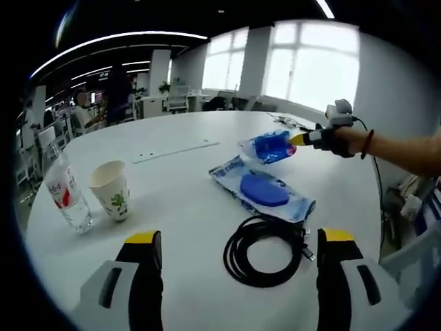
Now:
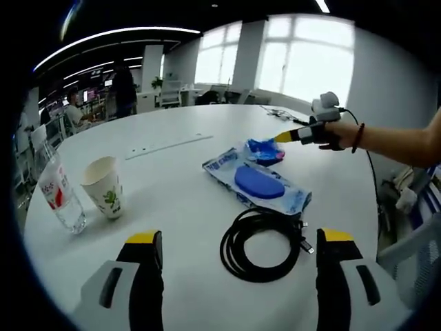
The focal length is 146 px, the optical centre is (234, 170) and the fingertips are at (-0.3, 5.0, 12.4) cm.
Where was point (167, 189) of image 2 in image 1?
[173, 194]
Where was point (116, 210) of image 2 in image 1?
[122, 213]
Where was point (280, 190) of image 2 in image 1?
[285, 198]
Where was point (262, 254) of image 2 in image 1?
[265, 260]
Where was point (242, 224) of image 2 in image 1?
[246, 230]
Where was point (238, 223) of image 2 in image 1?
[242, 230]
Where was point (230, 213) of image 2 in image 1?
[234, 220]
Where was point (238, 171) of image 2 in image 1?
[243, 178]
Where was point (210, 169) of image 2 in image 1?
[216, 175]
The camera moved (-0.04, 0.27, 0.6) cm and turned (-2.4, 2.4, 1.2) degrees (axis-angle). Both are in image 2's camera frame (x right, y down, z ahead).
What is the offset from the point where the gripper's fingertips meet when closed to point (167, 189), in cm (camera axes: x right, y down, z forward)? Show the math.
Same point in image 1: (173, 194)
Lens distortion: small
Without the rotation = (173, 194) rotated by (2.4, -2.4, -1.2) degrees = (167, 189)
Disparity in x = 167 - 167 = 0 px, too small to triangulate
Depth by eye ≈ 24.8 cm
Right of the camera ≈ -12.5 cm
Down from the camera ≈ 3.5 cm
Offset = (right, down, depth) - fingertips = (-12.5, 3.5, 24.8) - (-0.3, 5.0, 12.4) = (-12.2, -1.5, 12.4) cm
Between the fingers? no
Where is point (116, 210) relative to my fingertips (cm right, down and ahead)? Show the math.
Same point in image 1: (122, 213)
Lens distortion: too large to triangulate
Depth by eye ≈ 16.3 cm
Right of the camera ≈ -18.3 cm
Down from the camera ≈ 6.2 cm
Offset = (right, down, depth) - fingertips = (-18.3, 6.2, 16.3) - (-0.3, 5.0, 12.4) = (-18.0, 1.2, 3.9) cm
Between the fingers? no
